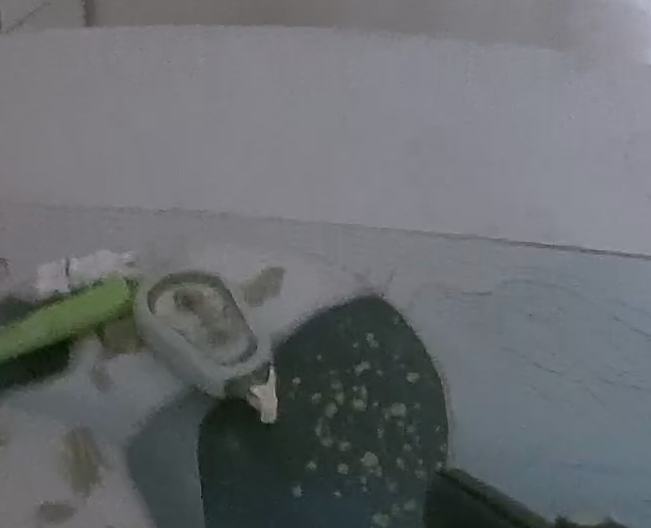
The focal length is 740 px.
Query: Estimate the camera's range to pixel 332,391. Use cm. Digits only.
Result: 31.5
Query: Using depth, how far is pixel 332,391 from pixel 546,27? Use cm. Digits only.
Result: 109.8
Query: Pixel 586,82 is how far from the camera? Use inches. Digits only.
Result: 21.8
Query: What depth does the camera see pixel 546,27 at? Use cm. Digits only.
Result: 123.0
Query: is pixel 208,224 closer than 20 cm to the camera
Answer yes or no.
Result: no
